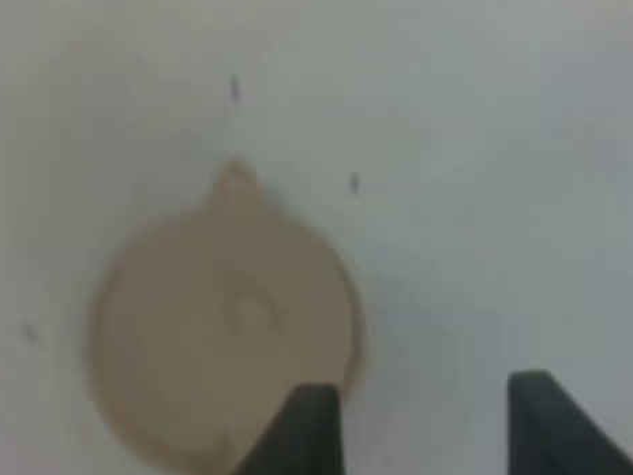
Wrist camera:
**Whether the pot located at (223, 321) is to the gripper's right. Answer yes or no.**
no

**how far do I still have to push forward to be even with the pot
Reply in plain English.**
0.193 m along the approach axis.

